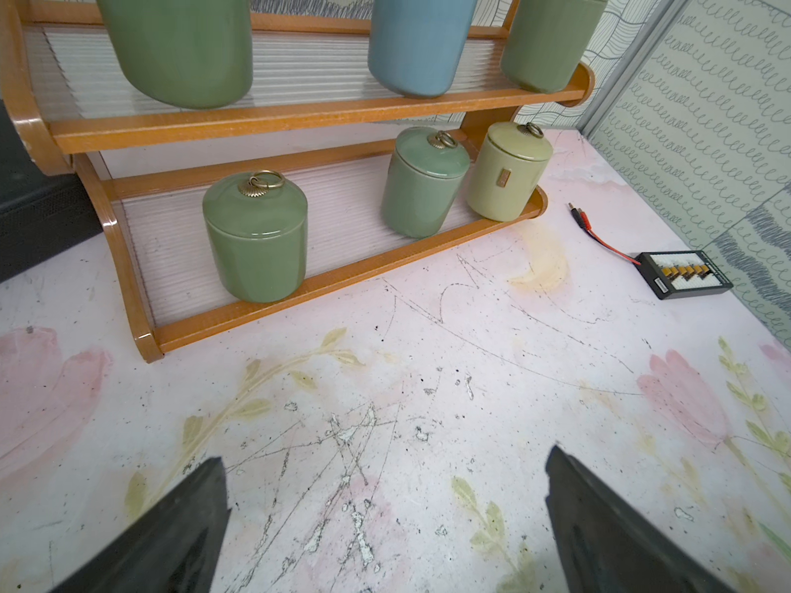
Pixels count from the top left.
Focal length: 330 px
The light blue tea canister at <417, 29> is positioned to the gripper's right.
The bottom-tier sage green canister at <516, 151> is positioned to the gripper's right.
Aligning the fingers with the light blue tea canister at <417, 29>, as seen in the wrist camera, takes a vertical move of one hundred thirty-four millimetres up.
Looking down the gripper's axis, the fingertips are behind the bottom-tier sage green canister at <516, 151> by three hundred thirty-one millimetres.
